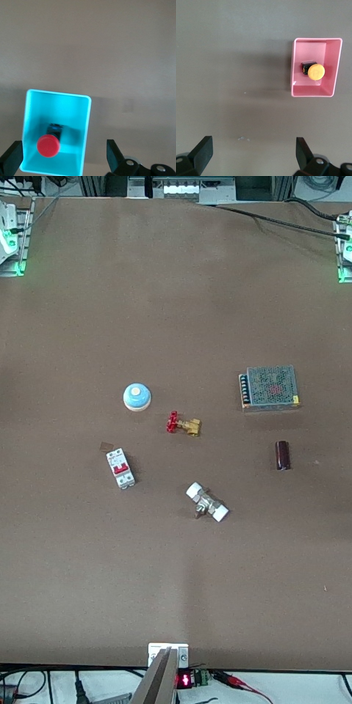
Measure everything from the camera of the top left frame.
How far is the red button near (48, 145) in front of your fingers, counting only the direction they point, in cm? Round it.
I'd say 6 centimetres.
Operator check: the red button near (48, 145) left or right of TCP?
Left, judging by the image.
